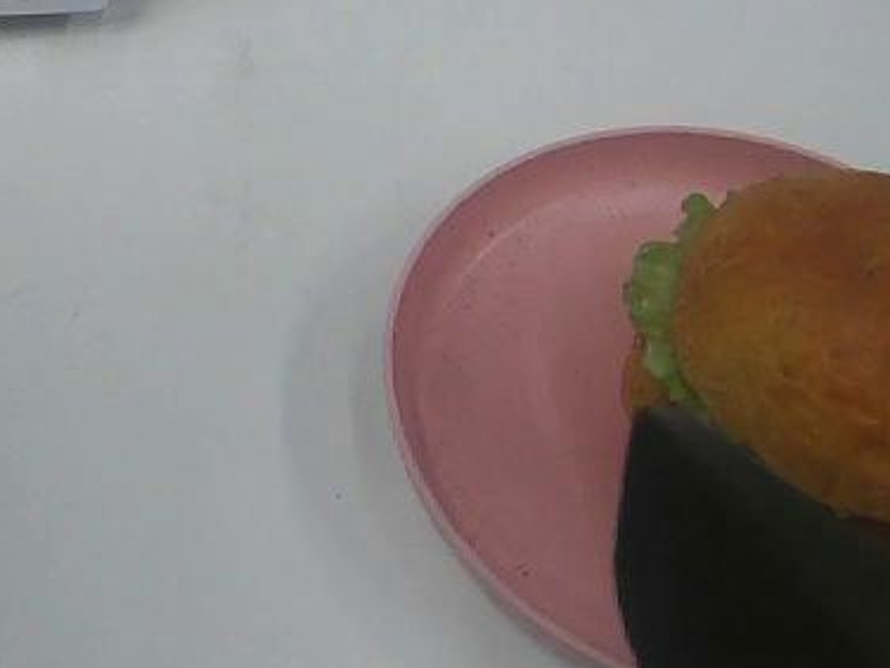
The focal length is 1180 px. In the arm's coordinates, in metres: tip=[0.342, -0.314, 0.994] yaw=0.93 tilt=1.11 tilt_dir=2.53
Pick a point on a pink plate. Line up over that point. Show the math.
Pink plate: pixel (502, 363)
Spot straight below the gripper: below the image
Gap right in the image ~ 0.065 m
Gap up in the image ~ 0.166 m
Image right, in the arm's axes = (cos(yaw), sin(yaw)) = (cos(0.93), sin(0.93)) = (0.598, 0.802)
Image up, in the arm's axes = (-sin(yaw), cos(yaw)) = (-0.802, 0.598)
Move = gap right * image right + gap up * image up = 0.065 * (0.598, 0.802) + 0.166 * (-0.802, 0.598) = (-0.094, 0.151) m
Goal = tip + move = (0.342, -0.314) + (-0.094, 0.151) = (0.248, -0.163) m
Distance to move = sqrt((-0.094)**2 + 0.151**2) = 0.178 m
Lined up before moving (within 0.02 m)? 0.178 >= 0.02, so no
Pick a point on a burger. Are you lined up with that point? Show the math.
Burger: pixel (862, 344)
Spot straight below the gripper: below the image
Gap right in the image ~ 0.137 m
Gap up in the image ~ 0.109 m
Image right, in the arm's axes = (cos(yaw), sin(yaw)) = (cos(0.93), sin(0.93)) = (0.598, 0.802)
Image up, in the arm's axes = (-sin(yaw), cos(yaw)) = (-0.802, 0.598)
Move = gap right * image right + gap up * image up = 0.137 * (0.598, 0.802) + 0.109 * (-0.802, 0.598) = (-0.005, 0.175) m
Goal = tip + move = (0.342, -0.314) + (-0.005, 0.175) = (0.337, -0.139) m
Distance to move = sqrt((-0.005)**2 + 0.175**2) = 0.175 m
Lined up (within 0.02 m)? 0.175 >= 0.02, so no
